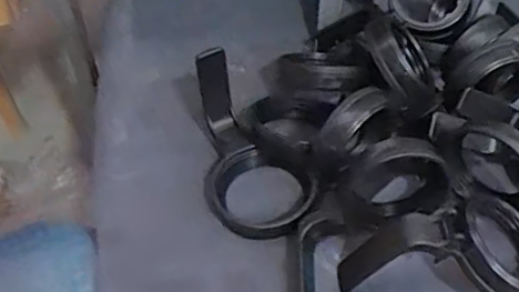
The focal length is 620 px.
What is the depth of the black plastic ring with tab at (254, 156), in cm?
44.0
